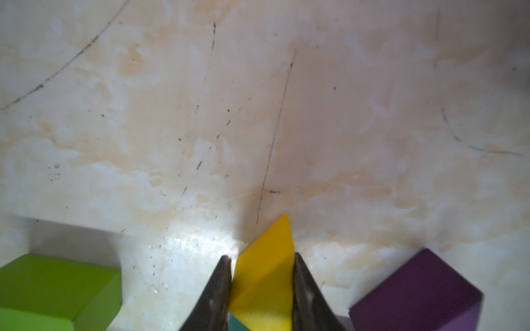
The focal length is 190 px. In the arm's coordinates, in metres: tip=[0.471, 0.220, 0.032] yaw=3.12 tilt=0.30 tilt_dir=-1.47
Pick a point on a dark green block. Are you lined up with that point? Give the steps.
Dark green block: pixel (58, 294)
Spot straight below the gripper: (260, 266)
Error right in the image ≈ -0.104 m
Error up in the image ≈ -0.013 m
Image right, in the arm's axes = (cos(yaw), sin(yaw)) = (cos(3.12), sin(3.12)) = (-1.000, 0.022)
Image up, in the arm's axes = (-sin(yaw), cos(yaw)) = (-0.022, -1.000)
Move = error right * image right + error up * image up = -0.104 * (-1.000, 0.022) + (-0.013) * (-0.022, -1.000) = (0.104, 0.011) m
Goal = tip + move = (0.471, 0.220) + (0.104, 0.011) = (0.575, 0.231) m
Length of the move = sqrt(0.104^2 + 0.011^2) = 0.105 m
Lined up (within 0.02 m)? 0.105 >= 0.02, so no
